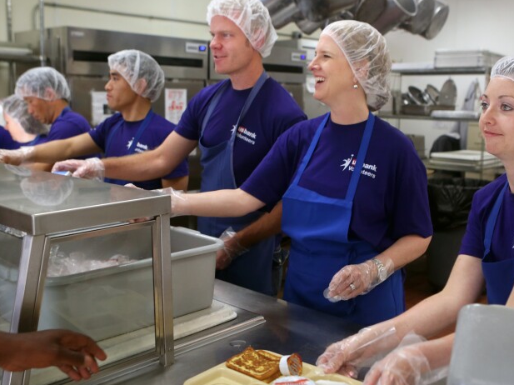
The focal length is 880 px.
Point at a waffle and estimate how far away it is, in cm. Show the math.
Position in the image: (256, 364)
Edges: (228, 359), (278, 368)
Apparent size = √((278 - 228)² + (368 - 359)²) = 51 px
Physical size ≈ 9.7 cm
Distance = focal length · physical size / apparent size = 880 · 9.7 / 51 = 167.4 cm
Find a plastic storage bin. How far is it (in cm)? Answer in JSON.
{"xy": [116, 287], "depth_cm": 169.0}
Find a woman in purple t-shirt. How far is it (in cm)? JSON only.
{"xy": [510, 232], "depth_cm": 177.0}
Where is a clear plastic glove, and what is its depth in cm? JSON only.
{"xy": [398, 377], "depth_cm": 151.9}
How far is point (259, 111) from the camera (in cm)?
251.0
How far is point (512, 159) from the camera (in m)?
1.741
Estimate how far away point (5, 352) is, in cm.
143.6
